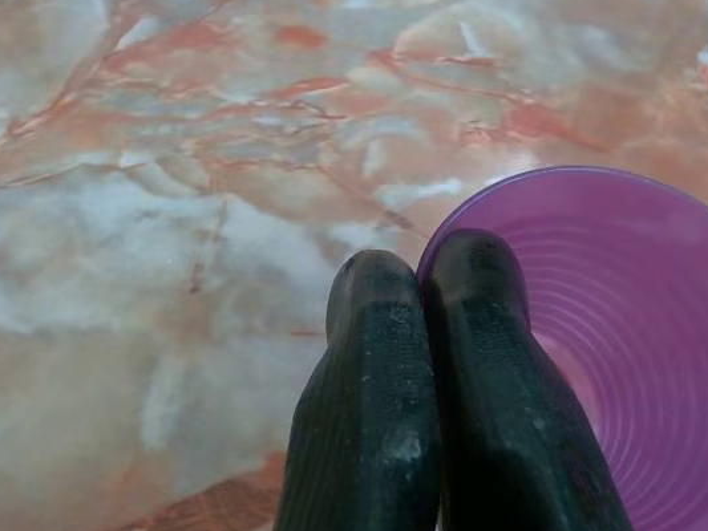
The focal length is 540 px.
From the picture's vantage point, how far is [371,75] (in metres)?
0.27

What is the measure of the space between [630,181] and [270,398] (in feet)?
0.40

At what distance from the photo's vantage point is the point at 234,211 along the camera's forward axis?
0.21 metres

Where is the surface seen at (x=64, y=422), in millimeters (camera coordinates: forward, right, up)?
(168, -88, -48)

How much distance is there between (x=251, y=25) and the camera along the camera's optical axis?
28.5 cm

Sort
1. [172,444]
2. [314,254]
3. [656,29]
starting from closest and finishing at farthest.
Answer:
1. [172,444]
2. [314,254]
3. [656,29]

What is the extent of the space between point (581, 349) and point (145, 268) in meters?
0.15

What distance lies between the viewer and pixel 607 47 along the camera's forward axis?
0.29 m

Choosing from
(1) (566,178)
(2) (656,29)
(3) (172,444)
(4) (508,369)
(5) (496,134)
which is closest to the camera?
(4) (508,369)

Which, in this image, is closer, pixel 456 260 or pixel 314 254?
pixel 456 260

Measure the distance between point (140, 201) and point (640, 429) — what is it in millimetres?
190

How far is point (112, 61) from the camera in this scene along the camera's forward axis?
265mm

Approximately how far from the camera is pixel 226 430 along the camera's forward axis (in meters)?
0.17

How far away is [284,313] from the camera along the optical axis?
19.0 centimetres

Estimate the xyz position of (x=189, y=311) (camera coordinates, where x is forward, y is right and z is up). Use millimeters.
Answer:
(190, -57, -16)

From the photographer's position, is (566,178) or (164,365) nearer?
(566,178)

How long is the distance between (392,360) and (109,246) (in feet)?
0.56

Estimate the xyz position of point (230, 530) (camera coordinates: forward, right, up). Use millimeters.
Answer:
(153, -34, -74)

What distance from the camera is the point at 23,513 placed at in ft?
0.51

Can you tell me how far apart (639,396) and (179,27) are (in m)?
0.27

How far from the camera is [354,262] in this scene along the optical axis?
98 millimetres

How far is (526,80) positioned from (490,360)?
23.9 cm

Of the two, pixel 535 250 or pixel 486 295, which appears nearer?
pixel 486 295
